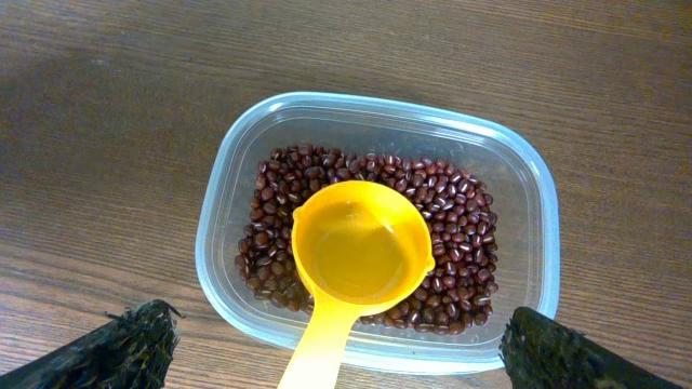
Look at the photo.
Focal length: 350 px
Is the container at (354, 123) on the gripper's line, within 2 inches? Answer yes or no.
yes
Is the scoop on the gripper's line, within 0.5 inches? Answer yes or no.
no
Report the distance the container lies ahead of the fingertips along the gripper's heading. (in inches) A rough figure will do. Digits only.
4
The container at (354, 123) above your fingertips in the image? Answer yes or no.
yes
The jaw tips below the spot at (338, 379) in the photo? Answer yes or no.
no
